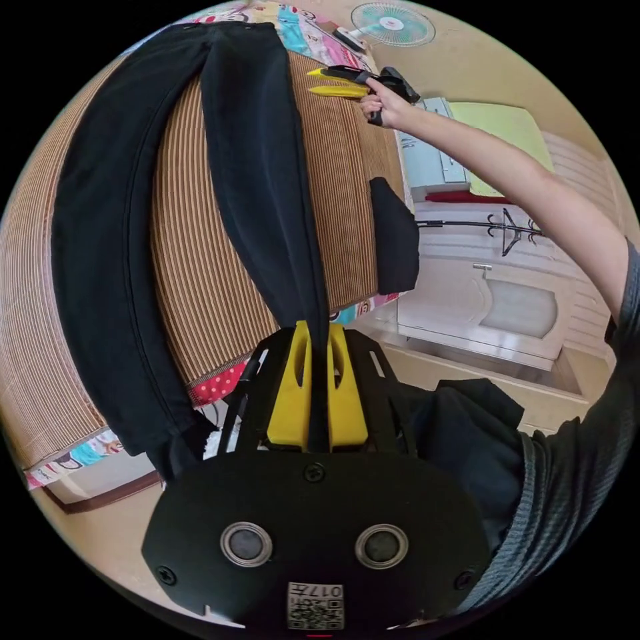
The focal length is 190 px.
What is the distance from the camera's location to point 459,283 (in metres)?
1.937

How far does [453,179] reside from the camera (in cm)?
110.7

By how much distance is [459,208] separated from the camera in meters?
1.446

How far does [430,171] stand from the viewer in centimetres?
119.7

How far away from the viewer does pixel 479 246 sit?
1533 mm
